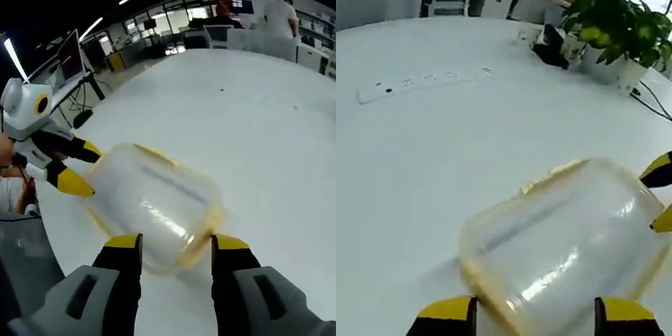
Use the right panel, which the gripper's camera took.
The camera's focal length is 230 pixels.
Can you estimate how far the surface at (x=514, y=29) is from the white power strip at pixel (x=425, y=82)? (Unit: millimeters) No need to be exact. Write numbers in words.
Six hundred fifty-four millimetres.
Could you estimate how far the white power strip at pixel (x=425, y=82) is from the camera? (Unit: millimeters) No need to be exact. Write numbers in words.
Three hundred seventy-three millimetres.
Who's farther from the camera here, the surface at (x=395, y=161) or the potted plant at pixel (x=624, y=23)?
The potted plant at pixel (x=624, y=23).
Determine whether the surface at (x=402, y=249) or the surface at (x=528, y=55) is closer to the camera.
The surface at (x=402, y=249).
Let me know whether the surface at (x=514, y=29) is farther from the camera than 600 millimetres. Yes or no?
Yes.
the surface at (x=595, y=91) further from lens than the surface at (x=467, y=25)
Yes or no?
No.
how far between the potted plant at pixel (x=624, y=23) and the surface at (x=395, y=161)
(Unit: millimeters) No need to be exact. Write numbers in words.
Five hundred ninety-eight millimetres.
